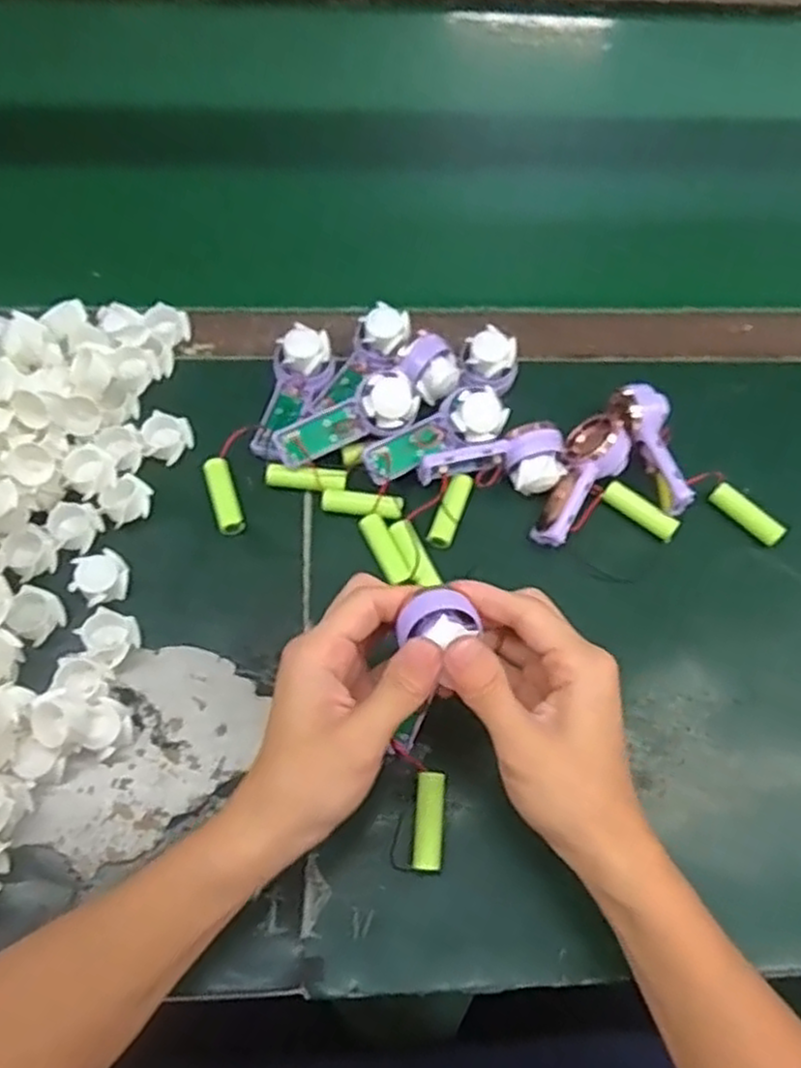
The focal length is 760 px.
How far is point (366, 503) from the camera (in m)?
0.474
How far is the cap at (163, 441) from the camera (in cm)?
49.3
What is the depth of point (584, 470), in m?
0.470
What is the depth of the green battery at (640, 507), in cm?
49.5
